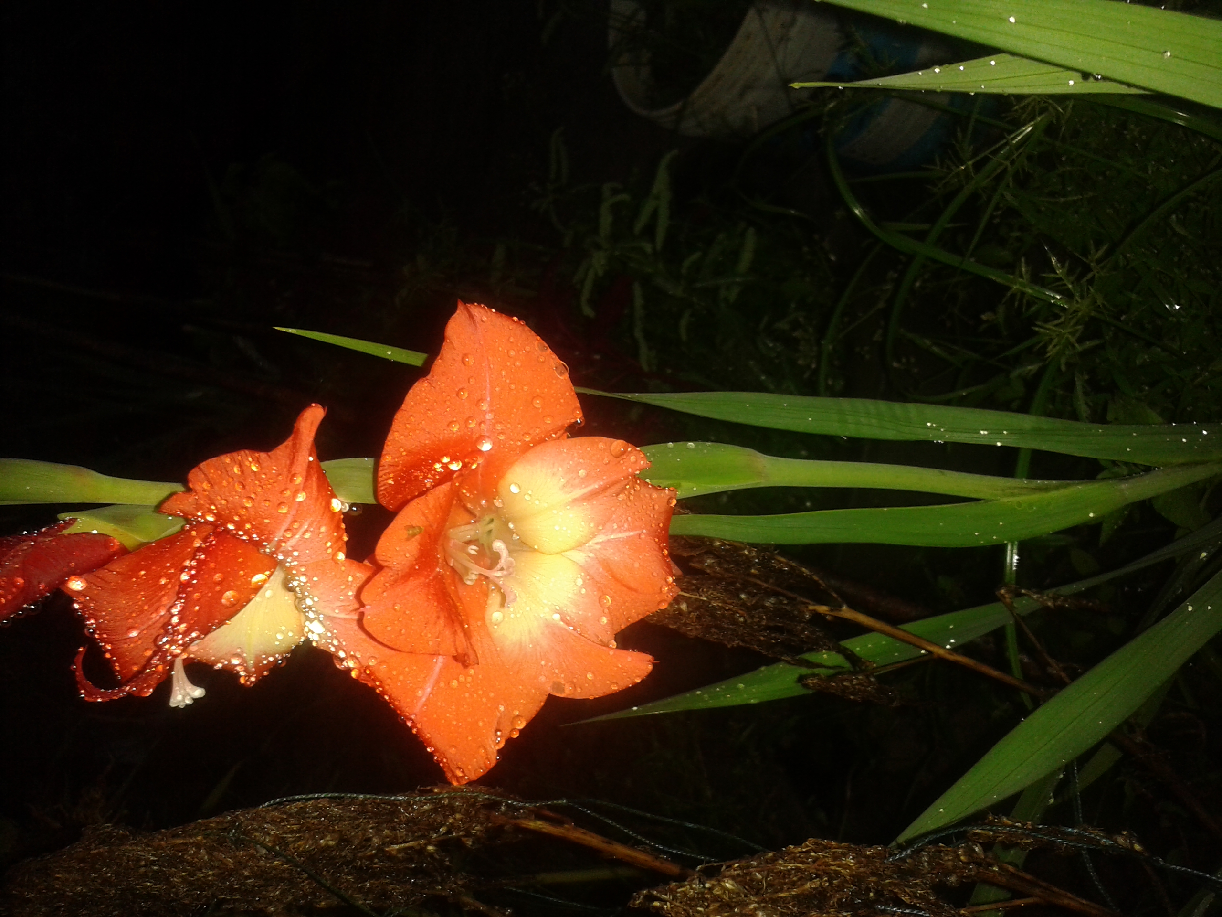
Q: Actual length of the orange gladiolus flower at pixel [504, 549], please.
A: 0.100 meters
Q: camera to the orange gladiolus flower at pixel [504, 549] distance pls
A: 0.218 meters
